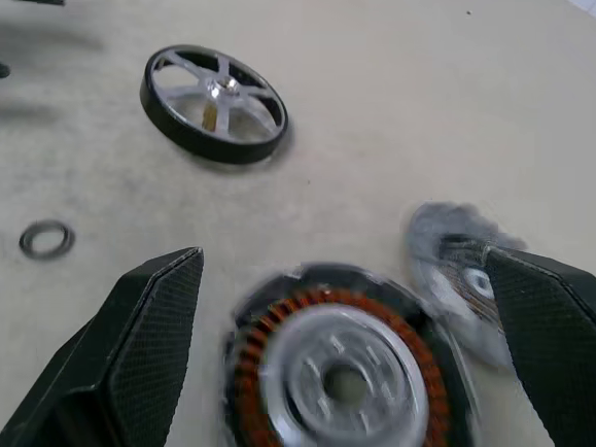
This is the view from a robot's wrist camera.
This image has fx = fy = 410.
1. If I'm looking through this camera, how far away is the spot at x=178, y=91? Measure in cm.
21.6 centimeters.
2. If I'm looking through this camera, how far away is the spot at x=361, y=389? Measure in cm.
13.7 centimeters.
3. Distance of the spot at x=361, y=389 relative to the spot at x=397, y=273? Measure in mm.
73 millimeters.
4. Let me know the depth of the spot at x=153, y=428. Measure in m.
0.069 meters.
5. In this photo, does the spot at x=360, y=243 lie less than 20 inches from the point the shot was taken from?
Yes.
